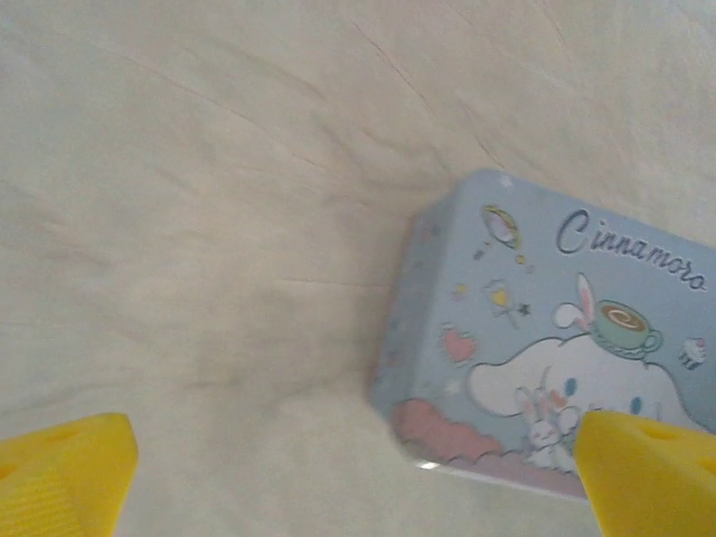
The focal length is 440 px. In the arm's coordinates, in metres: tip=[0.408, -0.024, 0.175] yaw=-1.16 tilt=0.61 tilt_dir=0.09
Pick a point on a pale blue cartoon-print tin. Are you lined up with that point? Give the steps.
Pale blue cartoon-print tin: at (559, 336)
Going straight down, the gripper lands at: (292, 368)
Error right in the image ≈ 0.110 m
Error up in the image ≈ 0.017 m
Image right, in the arm's axes = (cos(yaw), sin(yaw)) = (cos(-1.16), sin(-1.16)) = (0.399, -0.917)
Image up, in the arm's axes = (-sin(yaw), cos(yaw)) = (0.917, 0.399)
Move = error right × image right + error up × image up = 0.110 × (0.399, -0.917) + 0.017 × (0.917, 0.399) = (0.059, -0.094) m
Goal = tip + move = (0.408, -0.024) + (0.059, -0.094) = (0.467, -0.118) m
Distance to move = √(0.059² + (-0.094)²) = 0.111 m
Lined up (within 0.02 m)? 0.111 ≥ 0.02, so no
